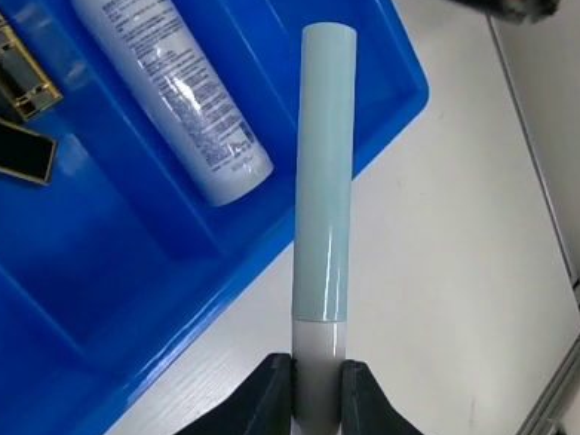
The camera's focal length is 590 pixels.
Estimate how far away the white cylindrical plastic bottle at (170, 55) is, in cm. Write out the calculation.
True size ≈ 4.2 cm
Endpoints: (126, 83), (195, 40)
Apparent size = √((195 − 126)² + (83 − 40)²) = 81 px
Distance = focal length × true size ÷ apparent size = 590 × 4.2 ÷ 81 = 30.6 cm
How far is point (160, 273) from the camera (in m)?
0.320
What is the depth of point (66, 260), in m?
0.297
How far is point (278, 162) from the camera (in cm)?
35.0
